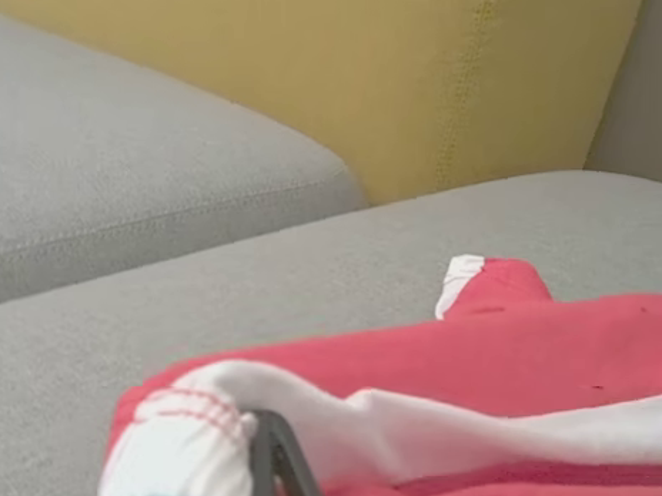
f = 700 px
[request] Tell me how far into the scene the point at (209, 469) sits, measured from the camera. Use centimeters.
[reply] The depth is 7.6 cm.
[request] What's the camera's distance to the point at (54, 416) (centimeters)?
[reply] It's 24.2 cm away.
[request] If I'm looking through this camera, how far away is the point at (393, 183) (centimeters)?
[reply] Roughly 78.2 cm from the viewpoint.
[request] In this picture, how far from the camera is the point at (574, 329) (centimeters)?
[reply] Depth: 22.3 cm.
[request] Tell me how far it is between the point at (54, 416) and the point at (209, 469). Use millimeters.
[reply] roughly 191 mm
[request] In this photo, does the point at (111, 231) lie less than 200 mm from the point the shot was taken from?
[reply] no
